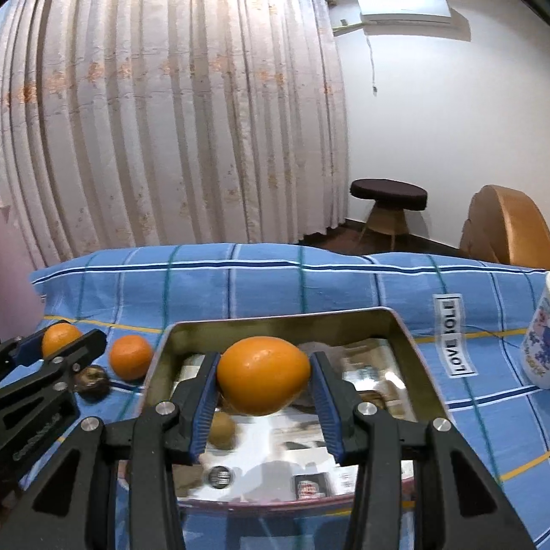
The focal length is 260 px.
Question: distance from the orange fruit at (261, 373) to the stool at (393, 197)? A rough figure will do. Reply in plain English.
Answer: A straight line from the orange fruit at (261, 373) to the stool at (393, 197) would be 1.83 meters long.

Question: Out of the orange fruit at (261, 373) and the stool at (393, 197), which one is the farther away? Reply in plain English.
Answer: As for the orange fruit at (261, 373) and the stool at (393, 197), the farther away is the stool.

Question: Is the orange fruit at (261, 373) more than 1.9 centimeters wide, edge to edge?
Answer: Yes

